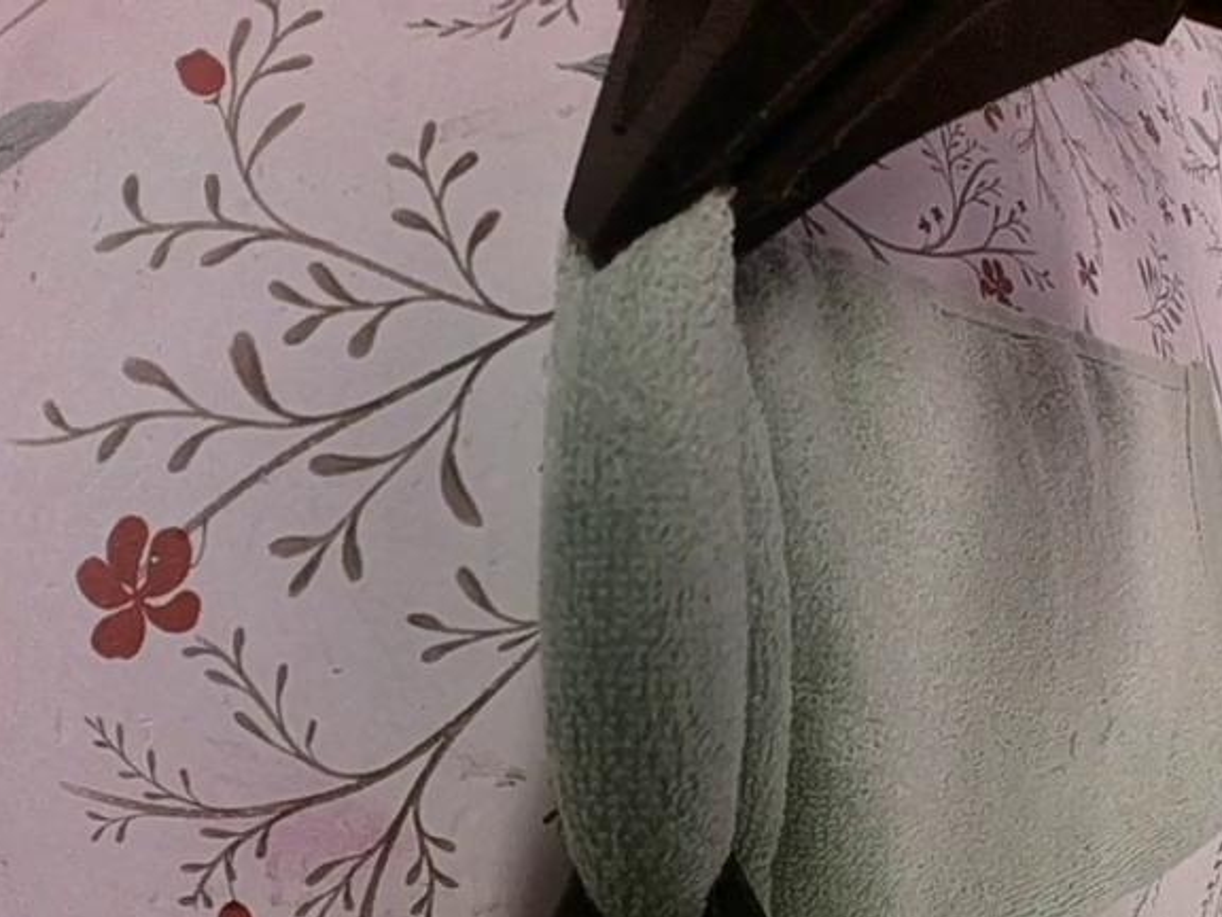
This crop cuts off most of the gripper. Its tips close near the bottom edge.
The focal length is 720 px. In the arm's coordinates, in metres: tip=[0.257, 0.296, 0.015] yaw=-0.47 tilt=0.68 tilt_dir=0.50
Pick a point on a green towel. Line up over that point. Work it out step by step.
Green towel: at (896, 620)
Where the gripper would land: (632, 854)
Offset right in the image ≈ 0.043 m
Offset up in the image ≈ 0.034 m
Image right, in the arm's axes = (cos(yaw), sin(yaw)) = (cos(-0.47), sin(-0.47)) = (0.892, -0.453)
Image up, in the arm's axes = (-sin(yaw), cos(yaw)) = (0.453, 0.892)
Move = offset right · image right + offset up · image up = 0.043 · (0.892, -0.453) + 0.034 · (0.453, 0.892) = (0.054, 0.011) m
Goal = tip + move = (0.257, 0.296) + (0.054, 0.011) = (0.311, 0.307) m
Distance to move = √(0.054² + 0.011²) = 0.055 m
Lined up before moving (within 0.02 m)? 0.055 ≥ 0.02, so no
